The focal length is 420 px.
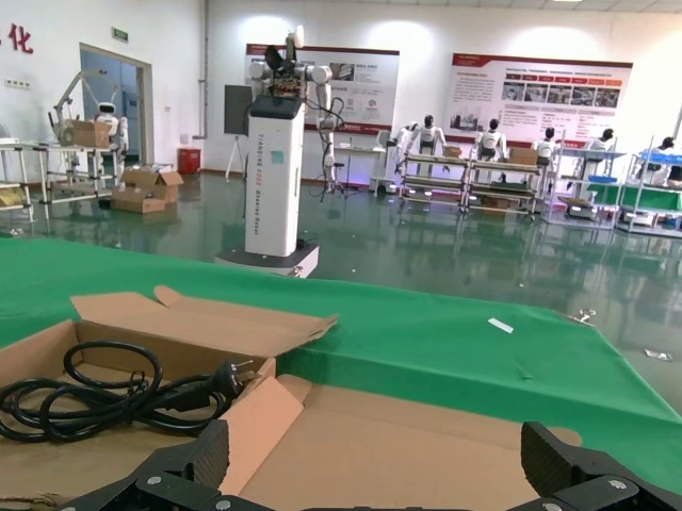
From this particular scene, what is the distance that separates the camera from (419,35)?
240.07 inches

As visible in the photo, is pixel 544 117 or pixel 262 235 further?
pixel 544 117

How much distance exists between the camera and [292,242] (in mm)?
2724

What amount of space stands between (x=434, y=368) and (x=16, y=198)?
486.2 cm

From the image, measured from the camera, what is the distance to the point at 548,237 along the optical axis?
4.872m

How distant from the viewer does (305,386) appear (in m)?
0.472

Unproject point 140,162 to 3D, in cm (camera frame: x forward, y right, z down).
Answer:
(616.3, -301.7, -142.2)

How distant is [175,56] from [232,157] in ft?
5.533

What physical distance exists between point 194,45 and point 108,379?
24.169 feet

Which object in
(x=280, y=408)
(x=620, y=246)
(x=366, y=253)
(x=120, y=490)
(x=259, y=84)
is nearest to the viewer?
(x=120, y=490)

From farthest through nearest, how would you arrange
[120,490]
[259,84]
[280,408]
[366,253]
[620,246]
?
[620,246] → [366,253] → [259,84] → [280,408] → [120,490]

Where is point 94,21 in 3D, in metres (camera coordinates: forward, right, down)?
(5.115, -3.087, -2.932)

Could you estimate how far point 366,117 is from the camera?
6.445 metres

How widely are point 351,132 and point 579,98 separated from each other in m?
3.338

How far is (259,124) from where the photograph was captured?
2439mm

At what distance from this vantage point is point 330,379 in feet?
1.628

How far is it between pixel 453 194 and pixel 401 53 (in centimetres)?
223.0

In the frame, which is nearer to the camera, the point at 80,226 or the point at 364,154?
the point at 80,226

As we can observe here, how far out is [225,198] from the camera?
5.686 metres

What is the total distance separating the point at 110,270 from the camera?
0.785 m

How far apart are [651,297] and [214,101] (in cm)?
645.4

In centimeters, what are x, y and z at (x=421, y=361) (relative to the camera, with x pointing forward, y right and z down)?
(53.5, 10.0, 13.3)

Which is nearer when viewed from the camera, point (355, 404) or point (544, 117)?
point (355, 404)
